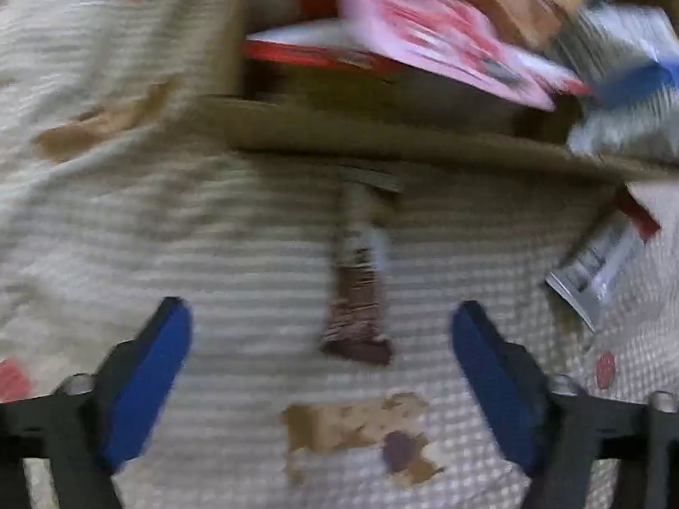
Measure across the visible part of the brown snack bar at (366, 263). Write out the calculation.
Real size ≈ 8.3 cm
Opposite edges: (354, 360), (378, 172)
Size in the image = √((378 - 354)² + (360 - 172)²) = 190 px
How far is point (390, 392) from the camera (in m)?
0.15
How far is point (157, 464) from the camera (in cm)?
12.2
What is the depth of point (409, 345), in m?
0.16
